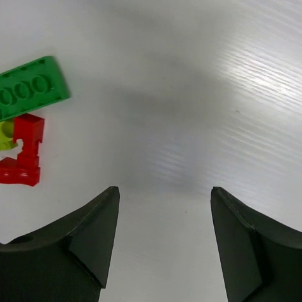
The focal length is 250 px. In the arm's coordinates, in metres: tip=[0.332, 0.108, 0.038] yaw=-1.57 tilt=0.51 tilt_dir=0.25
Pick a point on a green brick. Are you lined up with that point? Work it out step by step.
Green brick: pixel (23, 87)
Spot straight below the gripper: (174, 157)
Gap right in the image ≈ -0.113 m
Gap up in the image ≈ 0.055 m
Image right, in the arm's axes = (cos(yaw), sin(yaw)) = (cos(-1.57), sin(-1.57)) = (0.001, -1.000)
Image up, in the arm's axes = (-sin(yaw), cos(yaw)) = (1.000, 0.001)
Move = gap right × image right + gap up × image up = -0.113 × (0.001, -1.000) + 0.055 × (1.000, 0.001) = (0.055, 0.113) m
New position = tip + move = (0.332, 0.108) + (0.055, 0.113) = (0.387, 0.221) m
Length of the move = √(0.055² + 0.113²) = 0.126 m
Lined up (within 0.02 m)? 0.126 ≥ 0.02, so no
